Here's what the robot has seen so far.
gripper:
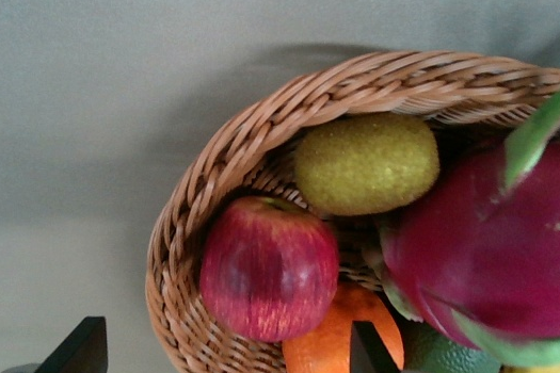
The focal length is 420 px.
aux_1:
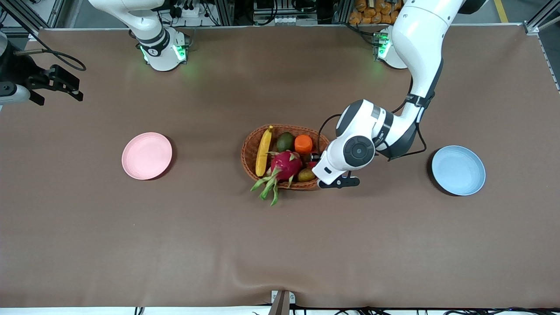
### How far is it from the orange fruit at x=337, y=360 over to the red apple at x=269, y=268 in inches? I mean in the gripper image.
The vector from the orange fruit at x=337, y=360 to the red apple at x=269, y=268 has a length of 3.1 in.

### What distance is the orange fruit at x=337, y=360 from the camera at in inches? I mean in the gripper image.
Measured from the camera, the orange fruit at x=337, y=360 is 8.7 in away.

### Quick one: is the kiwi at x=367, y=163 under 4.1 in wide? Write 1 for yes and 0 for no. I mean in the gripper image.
1

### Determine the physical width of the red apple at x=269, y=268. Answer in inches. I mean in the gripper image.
The real-world width of the red apple at x=269, y=268 is close to 2.6 in.

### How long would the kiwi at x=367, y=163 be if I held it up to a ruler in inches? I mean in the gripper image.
The length of the kiwi at x=367, y=163 is about 2.6 in.

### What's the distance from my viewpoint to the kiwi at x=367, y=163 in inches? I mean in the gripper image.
The distance from the camera to the kiwi at x=367, y=163 comes out to 7.0 in.

